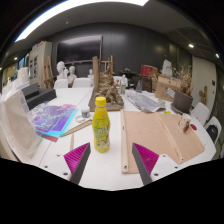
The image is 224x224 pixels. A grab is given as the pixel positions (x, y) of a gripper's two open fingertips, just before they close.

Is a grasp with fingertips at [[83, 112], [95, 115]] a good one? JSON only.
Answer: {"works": false, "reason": "finger_hits_object"}

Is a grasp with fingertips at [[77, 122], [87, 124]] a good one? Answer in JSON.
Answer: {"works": false, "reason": "slips"}

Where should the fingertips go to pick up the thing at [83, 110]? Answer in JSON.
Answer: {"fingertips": [[80, 112], [90, 113]]}

